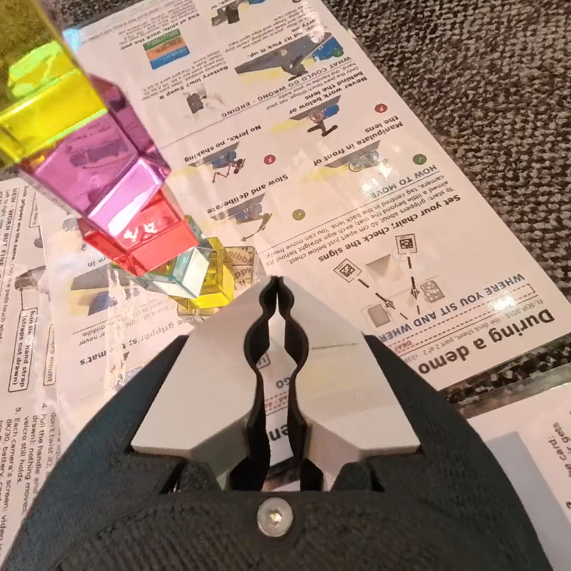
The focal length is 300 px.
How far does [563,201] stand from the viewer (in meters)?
0.187

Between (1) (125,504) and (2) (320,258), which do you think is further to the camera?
(2) (320,258)

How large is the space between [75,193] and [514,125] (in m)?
0.258

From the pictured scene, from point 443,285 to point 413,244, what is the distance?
0.030m

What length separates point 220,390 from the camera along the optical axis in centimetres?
7.6

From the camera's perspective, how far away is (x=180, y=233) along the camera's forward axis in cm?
9.5

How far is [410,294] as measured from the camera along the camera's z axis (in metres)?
0.178

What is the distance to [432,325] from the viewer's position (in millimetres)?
169

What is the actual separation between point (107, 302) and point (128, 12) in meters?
0.309

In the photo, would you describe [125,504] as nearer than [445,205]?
Yes

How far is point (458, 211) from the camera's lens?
193 mm

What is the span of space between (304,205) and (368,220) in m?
0.043

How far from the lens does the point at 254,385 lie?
7.7 centimetres

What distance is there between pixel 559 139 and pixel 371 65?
0.139m

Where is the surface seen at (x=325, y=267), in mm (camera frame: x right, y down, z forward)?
(24, -10, 191)

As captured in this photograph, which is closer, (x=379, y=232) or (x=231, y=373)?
(x=231, y=373)

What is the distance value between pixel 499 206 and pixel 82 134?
21.5cm

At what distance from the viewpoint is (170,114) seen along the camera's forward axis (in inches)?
10.20

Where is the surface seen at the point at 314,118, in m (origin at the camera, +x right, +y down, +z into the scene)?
(0.021, -0.123, 0.237)

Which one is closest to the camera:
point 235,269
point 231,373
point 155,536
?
point 155,536

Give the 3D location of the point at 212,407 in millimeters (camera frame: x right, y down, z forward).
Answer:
(-18, 30, 71)

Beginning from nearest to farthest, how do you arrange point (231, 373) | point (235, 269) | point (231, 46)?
1. point (231, 373)
2. point (235, 269)
3. point (231, 46)

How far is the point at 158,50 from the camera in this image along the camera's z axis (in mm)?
292
